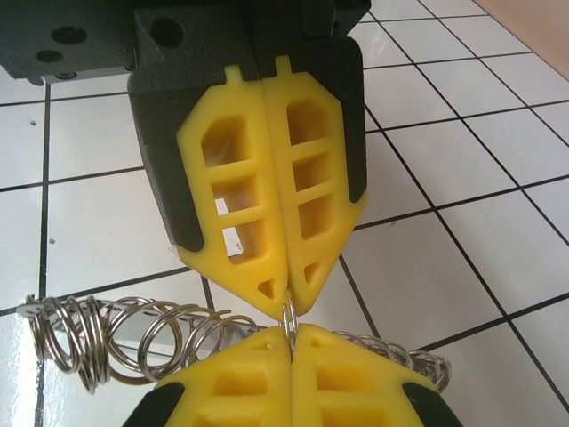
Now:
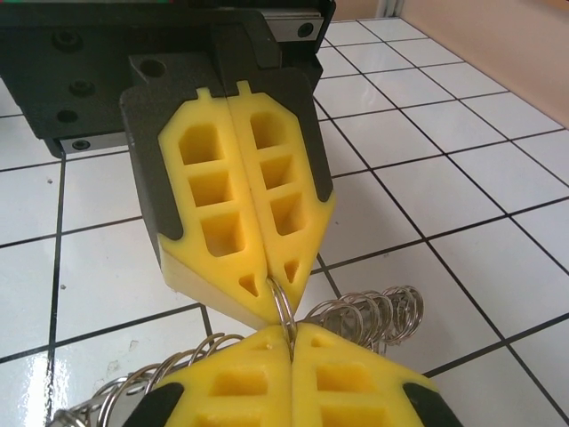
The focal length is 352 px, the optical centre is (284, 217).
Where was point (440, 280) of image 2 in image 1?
[447, 252]
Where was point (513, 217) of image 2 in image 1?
[525, 190]
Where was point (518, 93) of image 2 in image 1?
[542, 55]
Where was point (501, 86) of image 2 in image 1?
[525, 46]
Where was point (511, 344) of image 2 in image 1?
[513, 321]
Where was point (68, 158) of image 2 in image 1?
[52, 98]
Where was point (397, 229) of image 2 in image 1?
[407, 197]
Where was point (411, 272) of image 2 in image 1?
[418, 243]
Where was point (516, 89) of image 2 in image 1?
[541, 51]
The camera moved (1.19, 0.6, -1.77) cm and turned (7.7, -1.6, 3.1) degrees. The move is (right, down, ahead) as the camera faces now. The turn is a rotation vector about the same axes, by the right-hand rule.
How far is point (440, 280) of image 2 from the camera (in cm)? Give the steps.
In image 1: (447, 252)
Lens distortion: small
With the camera's turn undone = (447, 252) rotated by (-7.7, 1.6, -3.1) degrees = (466, 292)
Shift in x = 466 − 440 = 26 px
Pixels from centre = 466 − 284 = 182 px
Depth = (focal length × move right − pixels from centre × move ahead) / shift = (352 × 1.19 − 182 × (-1.77)) / 26 = (418.88 − (-322.14)) / 26 = 741.02 / 26 = 28.5 cm
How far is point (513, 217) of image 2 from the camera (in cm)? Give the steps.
In image 1: (525, 190)
Lens distortion: small
With the camera's turn undone = (525, 190) rotated by (-7.7, 1.6, -3.1) degrees = (538, 224)
Shift in x = 538 − 513 = 25 px
Pixels from centre = 538 − 284 = 254 px
Depth = (focal length × move right − pixels from centre × move ahead) / shift = (352 × 1.19 − 254 × (-1.77)) / 25 = (418.88 − (-449.58)) / 25 = 868.46 / 25 = 34.7 cm
